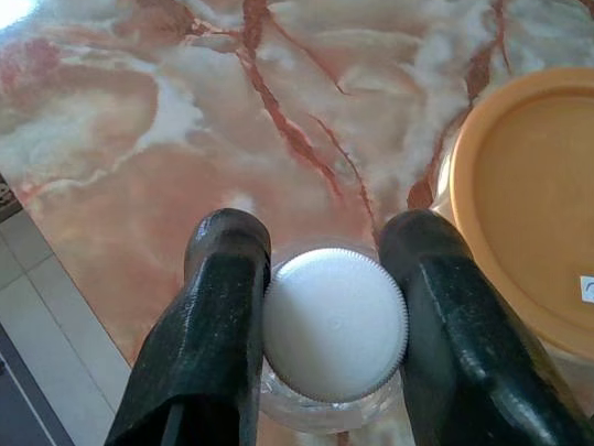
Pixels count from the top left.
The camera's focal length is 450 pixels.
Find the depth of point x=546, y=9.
Approximately 26.9 centimeters.
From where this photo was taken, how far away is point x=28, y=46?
Around 24.9 centimeters.
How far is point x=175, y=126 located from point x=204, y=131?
The distance is about 1.6 centimeters.
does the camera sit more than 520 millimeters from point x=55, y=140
no
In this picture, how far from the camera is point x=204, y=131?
Roughly 23.6 centimeters from the viewpoint.
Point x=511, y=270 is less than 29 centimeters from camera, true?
yes
